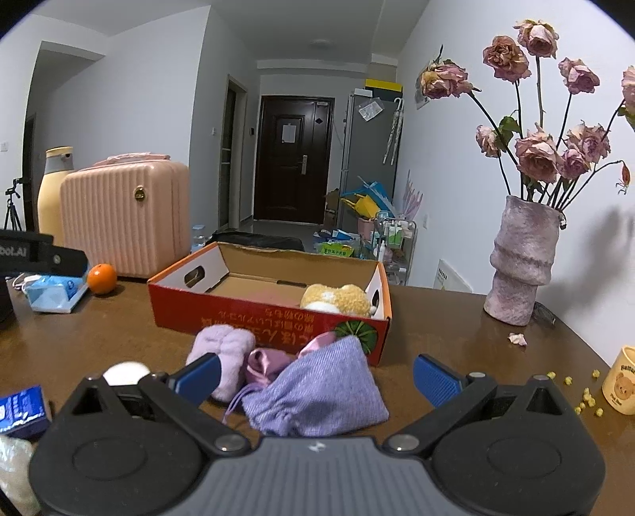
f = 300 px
which one closer to camera, the dark door at column 294, row 159 or the dark wooden table at column 99, row 330?

The dark wooden table.

Estimate the camera's range to the spot at column 357, row 164.

109 inches.

The purple pouch at column 322, row 389 or the cardboard box at column 222, row 314: which one is farther away from the camera?

The cardboard box.

Straight-line distance, the purple pouch at column 322, row 389 to the spot at column 357, row 164?

113 inches.

Estimate the depth separation of the spot at column 466, row 250 relative to the plush toy at column 337, row 298.

30 inches.

Measure how much further back the spot at column 208, row 105 is relative to the spot at column 166, row 399.

95 inches.

How far does the spot at column 130, row 405 lie from the point of view of this shot?

3 inches.

how far apart the plush toy at column 337, row 298 and the dark wooden table at column 99, row 330

14 inches.

